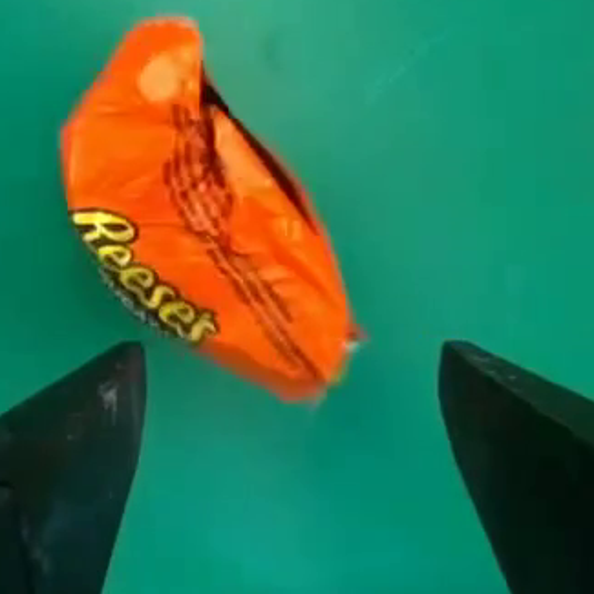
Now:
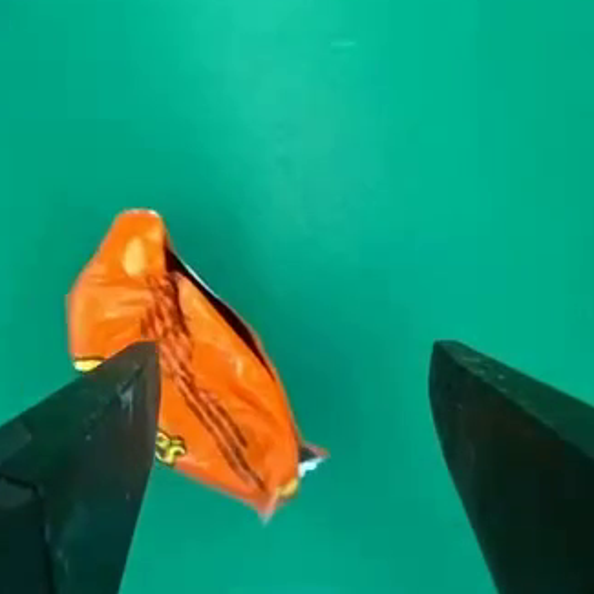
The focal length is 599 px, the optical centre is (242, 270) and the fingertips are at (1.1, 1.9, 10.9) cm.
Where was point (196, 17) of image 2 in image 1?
out of view
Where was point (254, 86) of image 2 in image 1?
out of view
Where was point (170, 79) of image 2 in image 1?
out of view
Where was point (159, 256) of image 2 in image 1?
[193, 82]
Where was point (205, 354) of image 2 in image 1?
[244, 210]
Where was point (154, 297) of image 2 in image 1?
[183, 135]
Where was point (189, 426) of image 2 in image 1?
[222, 298]
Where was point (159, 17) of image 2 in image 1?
out of view
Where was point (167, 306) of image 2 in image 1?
[199, 148]
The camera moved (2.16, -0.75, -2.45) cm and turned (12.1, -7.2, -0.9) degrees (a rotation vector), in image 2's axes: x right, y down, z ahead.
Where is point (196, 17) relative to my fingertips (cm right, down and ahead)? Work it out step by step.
Match in image 1: out of view, so can't triangulate
Depth ≈ 14.3 cm
Right of the camera = (x − centre x) × depth / focal length = (196 − 242) × 14.3 / 599 = -1.1 cm
Down from the camera = (y − centre y) × depth / focal length = (17 − 270) × 14.3 / 599 = -6.0 cm
From the fingertips = (right, down, depth) − fingertips = (-1.1, -6.0, 14.3) − (1.1, 1.9, 10.9) = (-2.2, -7.9, 3.4) cm
Is that point where the fingertips would close? no
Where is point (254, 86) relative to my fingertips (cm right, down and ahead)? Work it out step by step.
Match in image 1: out of view, so can't triangulate
Depth ≈ 14.5 cm
Right of the camera = (x − centre x) × depth / focal length = (254 − 242) × 14.5 / 599 = 0.3 cm
Down from the camera = (y − centre y) × depth / focal length = (86 − 270) × 14.5 / 599 = -4.5 cm
From the fingertips = (right, down, depth) − fingertips = (0.3, -4.5, 14.5) − (1.1, 1.9, 10.9) = (-0.8, -6.4, 3.6) cm
Is that point where the fingertips would close? no
